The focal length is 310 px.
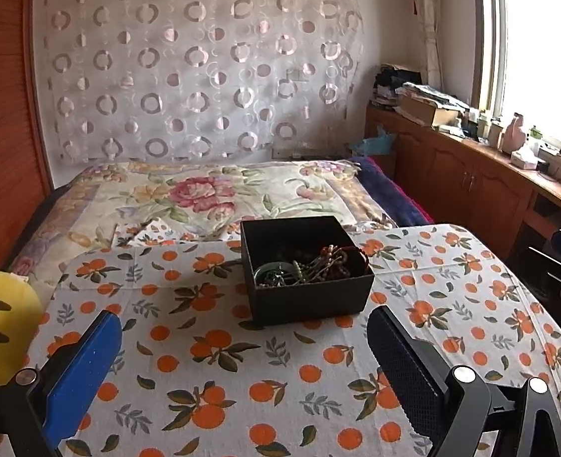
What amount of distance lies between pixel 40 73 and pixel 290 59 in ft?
5.901

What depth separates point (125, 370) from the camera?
9.67 inches

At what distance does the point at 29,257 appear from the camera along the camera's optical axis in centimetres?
64.8

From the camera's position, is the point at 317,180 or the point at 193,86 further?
the point at 193,86

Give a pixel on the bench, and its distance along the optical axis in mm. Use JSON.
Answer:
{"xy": [225, 385], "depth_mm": 250}

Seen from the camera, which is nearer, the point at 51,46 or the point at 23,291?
the point at 23,291

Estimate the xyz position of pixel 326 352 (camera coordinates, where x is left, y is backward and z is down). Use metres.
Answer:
(-0.049, -0.291, 0.124)

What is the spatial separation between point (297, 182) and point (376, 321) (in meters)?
1.242

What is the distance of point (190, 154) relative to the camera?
2.096m

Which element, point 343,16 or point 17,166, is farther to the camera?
point 343,16

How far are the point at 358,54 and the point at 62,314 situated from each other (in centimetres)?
236.7

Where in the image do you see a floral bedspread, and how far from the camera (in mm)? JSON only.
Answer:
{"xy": [205, 195], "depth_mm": 1181}

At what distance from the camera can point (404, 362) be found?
0.083 m

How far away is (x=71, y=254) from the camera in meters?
0.696

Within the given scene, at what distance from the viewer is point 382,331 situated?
0.099 m

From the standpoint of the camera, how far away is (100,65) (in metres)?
1.584

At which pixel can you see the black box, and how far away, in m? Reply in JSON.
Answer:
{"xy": [306, 270], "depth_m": 0.360}

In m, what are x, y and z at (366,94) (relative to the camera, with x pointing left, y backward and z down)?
(-0.692, -2.181, -1.036)

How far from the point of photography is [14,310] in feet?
1.205

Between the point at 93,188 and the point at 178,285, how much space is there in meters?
1.010

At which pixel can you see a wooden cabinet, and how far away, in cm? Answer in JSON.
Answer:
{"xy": [475, 180], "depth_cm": 134.3}
